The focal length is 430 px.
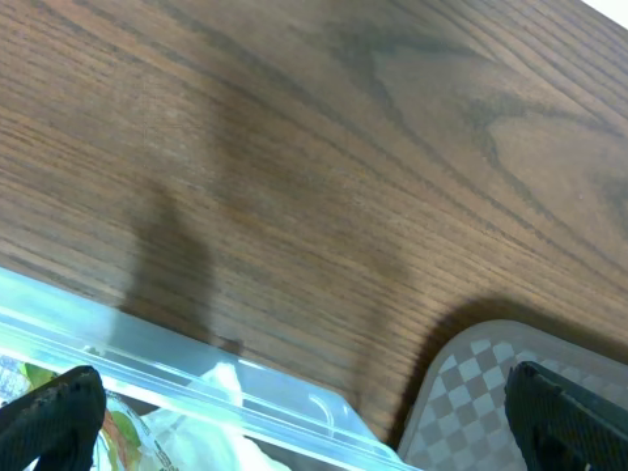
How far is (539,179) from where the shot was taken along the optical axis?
0.273 m

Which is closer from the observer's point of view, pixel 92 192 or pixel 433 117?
pixel 92 192

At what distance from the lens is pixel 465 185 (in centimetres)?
26.2

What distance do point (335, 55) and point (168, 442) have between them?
0.228 metres

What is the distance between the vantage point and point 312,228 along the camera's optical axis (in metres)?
0.243

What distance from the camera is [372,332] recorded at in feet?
0.826

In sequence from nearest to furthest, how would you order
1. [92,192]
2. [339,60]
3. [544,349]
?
1. [92,192]
2. [339,60]
3. [544,349]

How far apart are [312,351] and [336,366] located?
18 millimetres

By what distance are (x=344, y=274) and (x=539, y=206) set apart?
0.135m

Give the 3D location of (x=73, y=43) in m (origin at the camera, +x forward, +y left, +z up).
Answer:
(0.216, 0.124, 0.099)

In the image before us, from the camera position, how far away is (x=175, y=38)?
0.226 m

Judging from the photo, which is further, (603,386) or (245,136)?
(603,386)

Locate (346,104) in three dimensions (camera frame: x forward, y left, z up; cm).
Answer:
(24.6, -1.8, 7.6)

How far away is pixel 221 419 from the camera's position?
0.142 m

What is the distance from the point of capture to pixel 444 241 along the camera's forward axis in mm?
260

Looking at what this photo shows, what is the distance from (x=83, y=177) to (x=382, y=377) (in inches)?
7.91

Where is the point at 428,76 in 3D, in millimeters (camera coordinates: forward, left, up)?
(256, -69, 96)

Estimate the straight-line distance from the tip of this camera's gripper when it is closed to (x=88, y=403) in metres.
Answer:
0.046

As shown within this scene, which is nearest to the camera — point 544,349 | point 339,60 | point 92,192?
point 92,192

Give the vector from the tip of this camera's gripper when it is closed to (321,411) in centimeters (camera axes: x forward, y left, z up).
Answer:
(14.8, -0.7, -6.7)

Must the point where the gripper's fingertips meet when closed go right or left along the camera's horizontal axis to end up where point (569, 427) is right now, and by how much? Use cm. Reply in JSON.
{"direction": "right", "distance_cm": 4.8}

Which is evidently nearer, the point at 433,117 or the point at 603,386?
the point at 433,117

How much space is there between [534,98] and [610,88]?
58 millimetres

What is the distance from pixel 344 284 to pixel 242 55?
0.462ft

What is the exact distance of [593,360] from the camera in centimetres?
27.8

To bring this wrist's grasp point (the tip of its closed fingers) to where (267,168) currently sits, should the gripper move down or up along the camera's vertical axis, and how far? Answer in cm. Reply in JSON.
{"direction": "up", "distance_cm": 7.1}

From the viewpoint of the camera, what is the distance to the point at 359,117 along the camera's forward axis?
248mm
